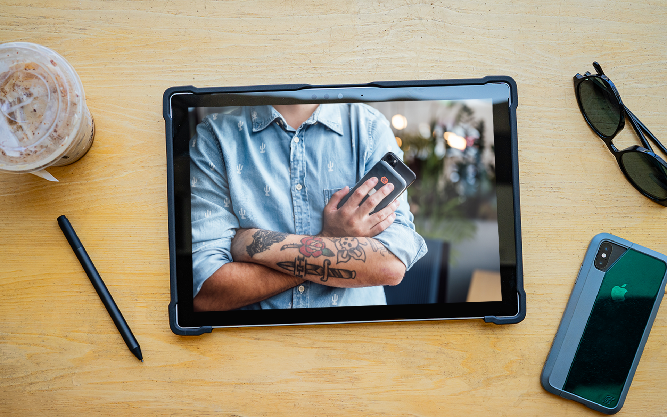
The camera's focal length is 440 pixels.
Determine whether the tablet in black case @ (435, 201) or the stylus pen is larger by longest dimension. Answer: the tablet in black case
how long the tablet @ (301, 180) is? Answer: roughly 29.7 centimetres
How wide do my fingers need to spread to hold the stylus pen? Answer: roughly 0.9 centimetres
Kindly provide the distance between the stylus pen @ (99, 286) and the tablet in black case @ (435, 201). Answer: roughly 30.0 centimetres
